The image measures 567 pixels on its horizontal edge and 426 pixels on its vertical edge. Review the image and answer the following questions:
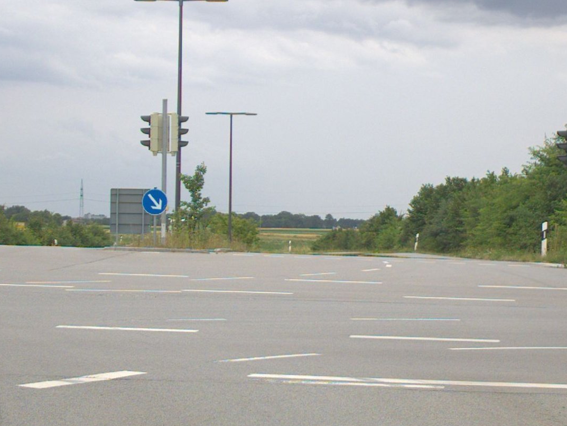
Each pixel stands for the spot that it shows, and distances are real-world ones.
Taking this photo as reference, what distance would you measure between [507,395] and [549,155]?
4485 cm

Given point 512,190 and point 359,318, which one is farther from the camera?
point 512,190

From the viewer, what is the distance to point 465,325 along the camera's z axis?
64.0 feet

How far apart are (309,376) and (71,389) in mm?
2079

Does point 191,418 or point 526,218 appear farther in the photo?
point 526,218

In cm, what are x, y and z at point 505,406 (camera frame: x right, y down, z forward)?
(158, 137, 1288)

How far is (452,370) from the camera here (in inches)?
594

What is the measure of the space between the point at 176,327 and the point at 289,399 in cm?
577

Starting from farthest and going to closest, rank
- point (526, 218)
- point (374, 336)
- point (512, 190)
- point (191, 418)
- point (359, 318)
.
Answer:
1. point (512, 190)
2. point (526, 218)
3. point (359, 318)
4. point (374, 336)
5. point (191, 418)

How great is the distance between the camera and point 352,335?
18166 millimetres

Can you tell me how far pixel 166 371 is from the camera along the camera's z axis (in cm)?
1434

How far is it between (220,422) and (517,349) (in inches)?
246

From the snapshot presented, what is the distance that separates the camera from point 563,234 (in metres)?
46.8

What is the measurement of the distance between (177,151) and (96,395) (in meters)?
31.4

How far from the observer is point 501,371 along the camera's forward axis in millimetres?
15128

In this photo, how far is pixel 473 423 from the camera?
1192 cm

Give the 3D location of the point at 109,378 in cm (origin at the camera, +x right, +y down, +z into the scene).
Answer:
(-133, 125, 1383)

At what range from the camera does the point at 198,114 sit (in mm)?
43752

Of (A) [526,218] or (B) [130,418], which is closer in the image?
(B) [130,418]

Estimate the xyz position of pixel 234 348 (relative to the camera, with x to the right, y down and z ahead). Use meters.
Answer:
(-0.44, 1.22, 16.42)

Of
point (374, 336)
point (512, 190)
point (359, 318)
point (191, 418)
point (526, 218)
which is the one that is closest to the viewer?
point (191, 418)

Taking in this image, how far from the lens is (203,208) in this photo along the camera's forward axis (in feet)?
157

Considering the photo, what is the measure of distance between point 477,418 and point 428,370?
9.48 ft
